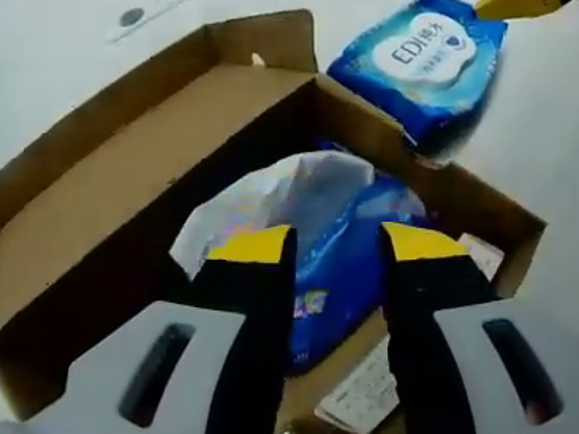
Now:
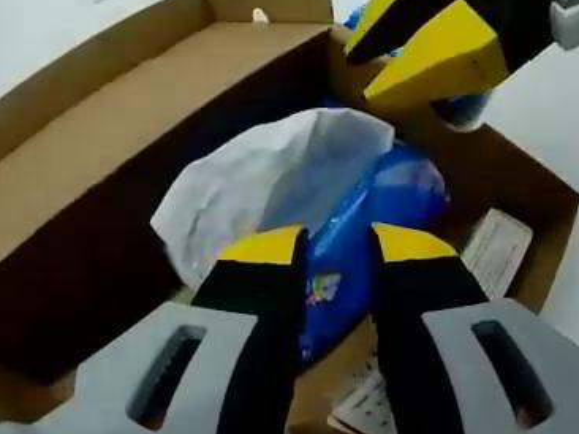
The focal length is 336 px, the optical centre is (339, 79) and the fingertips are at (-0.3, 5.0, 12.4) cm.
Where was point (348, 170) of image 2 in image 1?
[332, 203]
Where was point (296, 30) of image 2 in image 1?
[288, 77]
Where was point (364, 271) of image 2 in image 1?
[349, 288]
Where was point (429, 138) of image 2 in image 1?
[407, 173]
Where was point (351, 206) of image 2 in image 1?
[335, 234]
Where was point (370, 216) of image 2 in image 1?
[355, 240]
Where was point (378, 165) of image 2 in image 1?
[359, 198]
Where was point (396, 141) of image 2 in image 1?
[378, 175]
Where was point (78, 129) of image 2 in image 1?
[102, 170]
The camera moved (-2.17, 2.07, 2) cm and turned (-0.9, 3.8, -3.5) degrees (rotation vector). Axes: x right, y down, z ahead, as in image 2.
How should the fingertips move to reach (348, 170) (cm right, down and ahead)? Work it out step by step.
Match in image 1: (332, 203)
Lens distortion: small
With the camera's turn undone = (332, 203) rotated by (0.9, -3.8, 3.5) degrees = (302, 196)
Parallax in x = 302 - 348 = -46 px
Pixels from centre = 302 - 339 = -37 px
Depth = (focal length × move right - pixels from centre × move ahead) / parallax = (336 × (-2.17) - (-37) × 2) / (-46) = (-729.12 - (-74)) / (-46) = -655.12 / (-46) = 14.2 cm
Right of the camera = (x - centre x) × depth / focal length = (348 - 339) × 14.2 / 336 = 0.4 cm
Down from the camera = (y - centre y) × depth / focal length = (170 - 79) × 14.2 / 336 = 3.8 cm
Offset = (right, down, depth) - fingertips = (0.4, 3.8, 14.2) - (-0.3, 5.0, 12.4) = (0.7, -1.2, 1.8) cm
If I closed now, would that point be between the fingertips? no
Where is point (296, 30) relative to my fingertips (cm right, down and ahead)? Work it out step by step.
Match in image 1: (288, 77)
Lens distortion: small
With the camera's turn undone = (288, 77) rotated by (0.9, -3.8, 3.5) degrees = (265, 68)
Parallax in y = 68 - 30 = 38 px
Pixels from centre = 68 - 79 = -11 px
Depth = (focal length × move down - pixels from centre × move ahead) / parallax = (336 × 2.07 - (-11) × 2) / 38 = (695.52 - (-22)) / 38 = 717.52 / 38 = 18.9 cm
Right of the camera = (x - centre x) × depth / focal length = (296 - 339) × 18.9 / 336 = -2.4 cm
Down from the camera = (y - centre y) × depth / focal length = (30 - 79) × 18.9 / 336 = -2.8 cm
Offset = (right, down, depth) - fingertips = (-2.4, -2.8, 18.9) - (-0.3, 5.0, 12.4) = (-2.1, -7.8, 6.5) cm
If I closed now, would that point be between the fingertips? no
